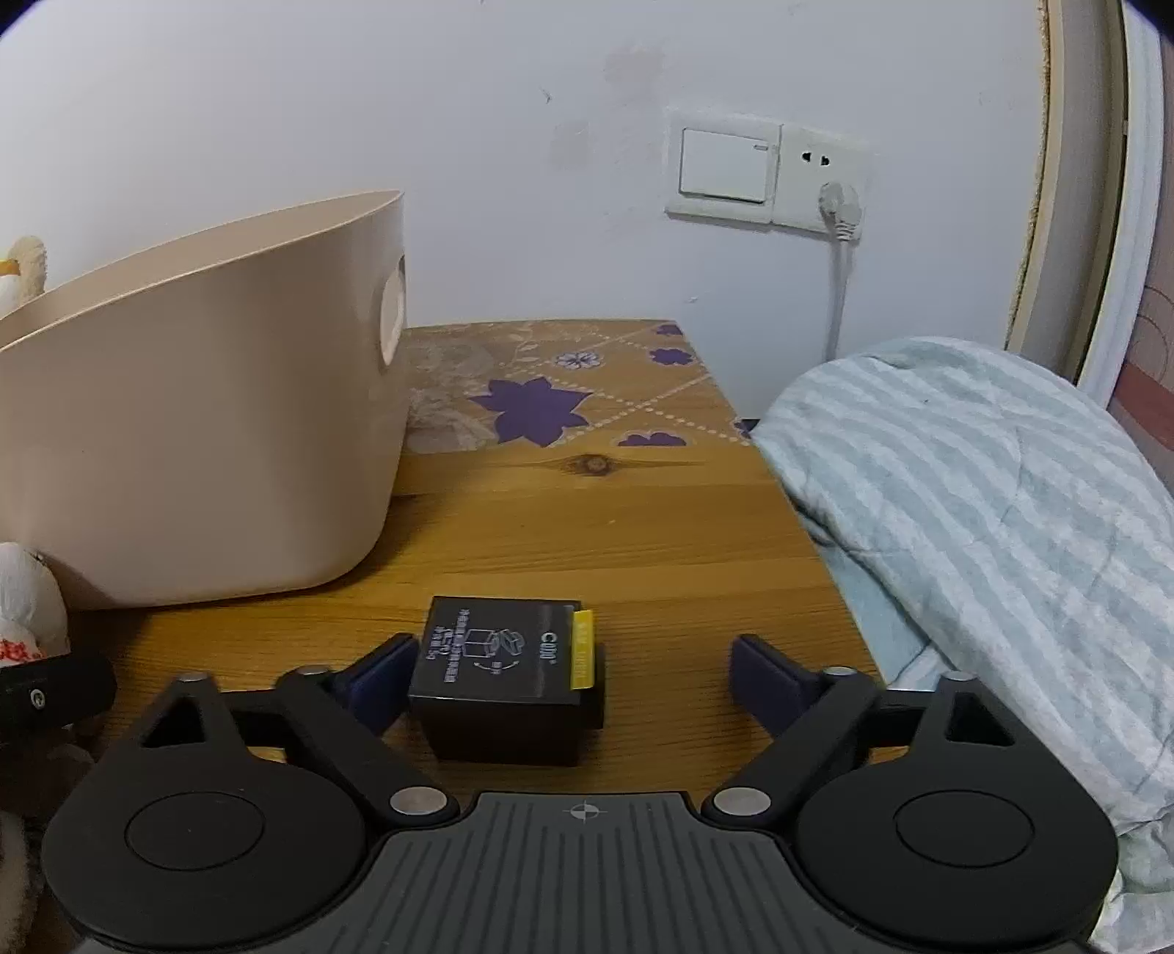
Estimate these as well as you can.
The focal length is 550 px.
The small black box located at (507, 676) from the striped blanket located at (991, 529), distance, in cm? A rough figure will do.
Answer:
~23 centimetres
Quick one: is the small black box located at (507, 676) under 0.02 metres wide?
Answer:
No
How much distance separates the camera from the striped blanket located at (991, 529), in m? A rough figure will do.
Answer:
~0.20 metres
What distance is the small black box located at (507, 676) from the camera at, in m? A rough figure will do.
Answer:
~0.11 metres
